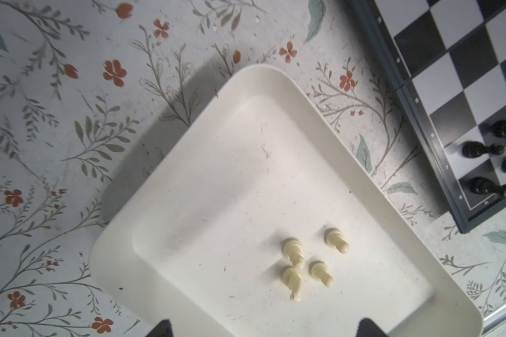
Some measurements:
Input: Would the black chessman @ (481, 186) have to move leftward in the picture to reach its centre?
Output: yes
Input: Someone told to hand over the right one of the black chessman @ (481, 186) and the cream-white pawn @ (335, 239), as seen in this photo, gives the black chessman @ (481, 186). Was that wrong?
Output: no
